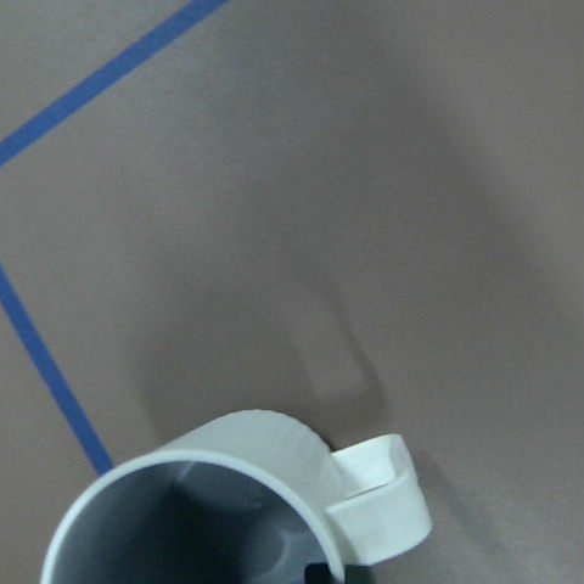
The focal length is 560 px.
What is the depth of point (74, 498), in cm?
28.2
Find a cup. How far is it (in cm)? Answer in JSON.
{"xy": [243, 501], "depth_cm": 24.6}
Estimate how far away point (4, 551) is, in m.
0.289
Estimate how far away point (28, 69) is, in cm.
28.2
